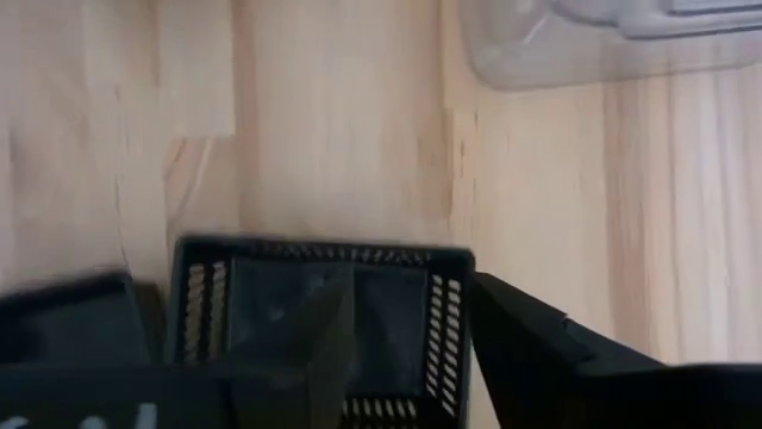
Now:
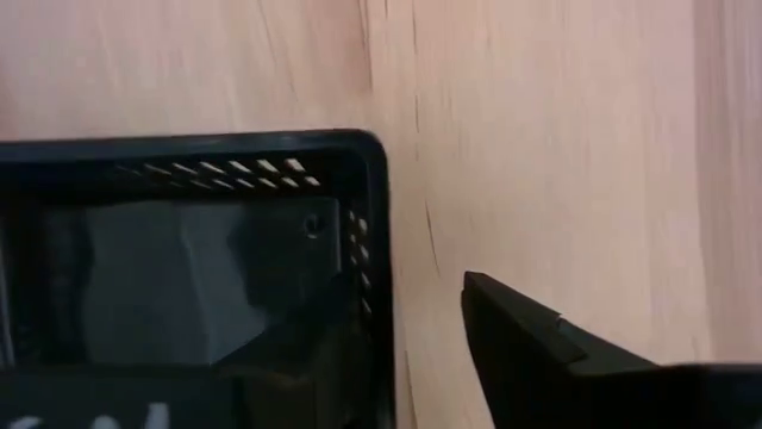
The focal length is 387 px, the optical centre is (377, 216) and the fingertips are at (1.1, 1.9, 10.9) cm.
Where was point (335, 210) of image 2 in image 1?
[424, 275]
